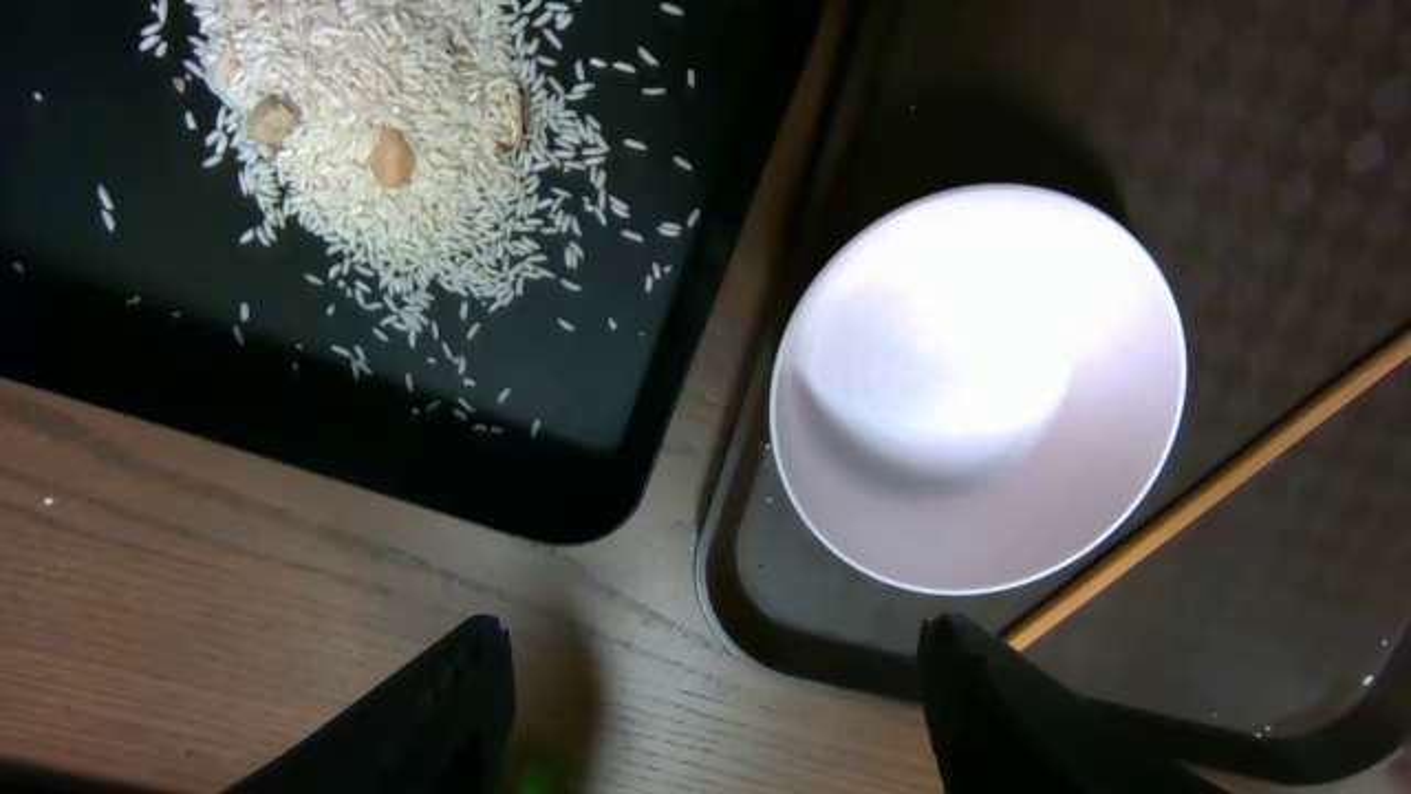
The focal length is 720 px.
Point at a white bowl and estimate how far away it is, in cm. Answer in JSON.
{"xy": [977, 395], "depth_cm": 24.4}
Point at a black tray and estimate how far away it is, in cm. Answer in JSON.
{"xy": [155, 365], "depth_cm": 23.3}
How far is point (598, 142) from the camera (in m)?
0.222
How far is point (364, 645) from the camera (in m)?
0.270
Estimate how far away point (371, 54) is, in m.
0.211
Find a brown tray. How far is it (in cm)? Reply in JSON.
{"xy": [1143, 106], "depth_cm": 22.7}
